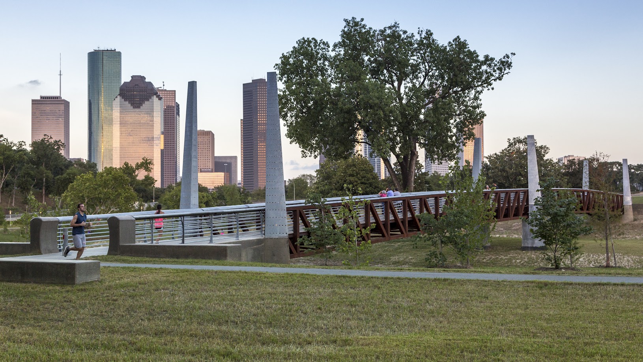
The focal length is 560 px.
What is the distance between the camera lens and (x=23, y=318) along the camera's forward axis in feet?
28.6

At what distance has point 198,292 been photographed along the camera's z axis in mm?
10781

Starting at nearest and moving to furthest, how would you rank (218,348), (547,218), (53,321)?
(218,348) → (53,321) → (547,218)

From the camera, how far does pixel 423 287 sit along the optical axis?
37.6ft

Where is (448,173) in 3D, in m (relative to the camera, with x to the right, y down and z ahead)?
(6.27, -0.39, 27.72)

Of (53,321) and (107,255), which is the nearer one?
(53,321)

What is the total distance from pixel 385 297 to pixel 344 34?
116ft

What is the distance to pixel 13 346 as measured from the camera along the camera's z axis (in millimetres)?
7055

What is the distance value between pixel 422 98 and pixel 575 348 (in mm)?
33592

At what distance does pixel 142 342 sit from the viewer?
719 centimetres

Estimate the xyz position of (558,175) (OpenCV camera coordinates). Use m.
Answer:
(30.98, -0.72, 73.50)

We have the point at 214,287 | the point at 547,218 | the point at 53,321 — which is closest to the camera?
the point at 53,321

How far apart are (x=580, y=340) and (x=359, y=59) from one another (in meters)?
36.8

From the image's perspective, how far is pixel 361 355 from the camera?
21.5 feet

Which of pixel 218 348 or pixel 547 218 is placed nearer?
pixel 218 348

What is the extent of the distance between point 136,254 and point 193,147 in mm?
9273

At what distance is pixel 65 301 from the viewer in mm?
9922

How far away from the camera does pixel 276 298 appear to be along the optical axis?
33.5ft

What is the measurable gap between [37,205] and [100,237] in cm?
1757

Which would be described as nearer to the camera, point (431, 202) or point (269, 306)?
point (269, 306)

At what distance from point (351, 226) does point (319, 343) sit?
17106 mm

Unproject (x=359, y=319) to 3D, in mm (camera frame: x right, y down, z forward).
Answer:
(583, 2104, 8516)

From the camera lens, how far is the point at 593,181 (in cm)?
3916
